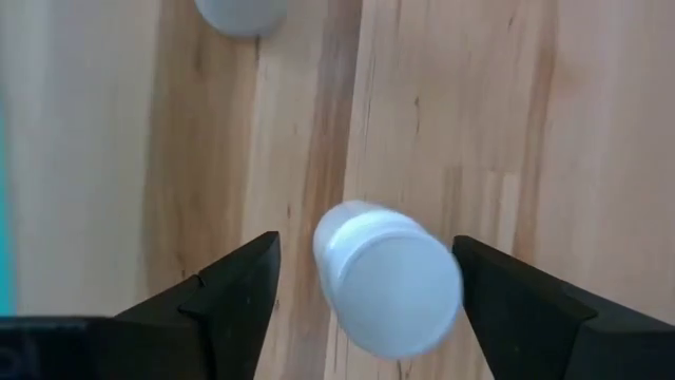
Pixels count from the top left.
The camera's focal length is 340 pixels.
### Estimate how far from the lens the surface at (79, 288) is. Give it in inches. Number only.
5.9

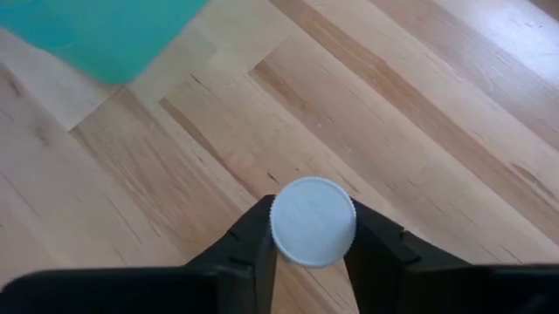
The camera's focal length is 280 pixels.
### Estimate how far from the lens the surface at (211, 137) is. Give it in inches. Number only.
6.0

